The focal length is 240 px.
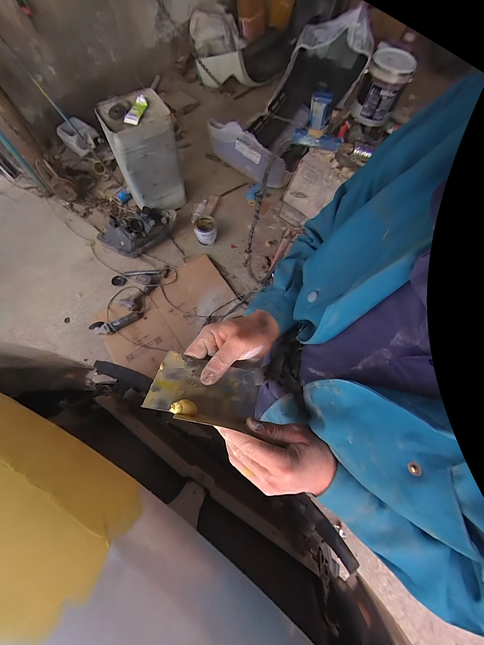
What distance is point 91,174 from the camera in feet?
6.862

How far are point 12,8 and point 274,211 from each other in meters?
2.091

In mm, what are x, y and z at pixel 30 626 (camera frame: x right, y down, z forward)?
(-219, 315, 248)

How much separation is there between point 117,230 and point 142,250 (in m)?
0.186

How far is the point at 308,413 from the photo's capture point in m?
0.367

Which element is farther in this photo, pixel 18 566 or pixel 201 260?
pixel 201 260

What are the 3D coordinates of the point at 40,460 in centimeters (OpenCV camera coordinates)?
(-29.5, 20.2, 35.1)

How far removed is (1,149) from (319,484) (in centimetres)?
275.0

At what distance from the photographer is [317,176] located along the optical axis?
95.5cm

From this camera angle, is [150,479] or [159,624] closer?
[159,624]

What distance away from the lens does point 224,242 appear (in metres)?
1.818

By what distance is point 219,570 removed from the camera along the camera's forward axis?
1.110ft

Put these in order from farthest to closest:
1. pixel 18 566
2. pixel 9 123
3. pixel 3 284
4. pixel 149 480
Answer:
pixel 3 284
pixel 9 123
pixel 149 480
pixel 18 566

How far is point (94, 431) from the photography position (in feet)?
2.003

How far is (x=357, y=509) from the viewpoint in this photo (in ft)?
0.971

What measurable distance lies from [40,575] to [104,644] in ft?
0.331

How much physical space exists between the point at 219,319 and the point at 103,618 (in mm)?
1355

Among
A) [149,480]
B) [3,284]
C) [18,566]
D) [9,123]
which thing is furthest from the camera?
[3,284]

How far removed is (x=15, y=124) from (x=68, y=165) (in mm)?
661

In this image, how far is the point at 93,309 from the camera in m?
1.618

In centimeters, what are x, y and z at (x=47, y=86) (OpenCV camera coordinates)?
(-149.8, -182.1, 184.4)

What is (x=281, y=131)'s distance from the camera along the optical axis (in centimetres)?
227.3
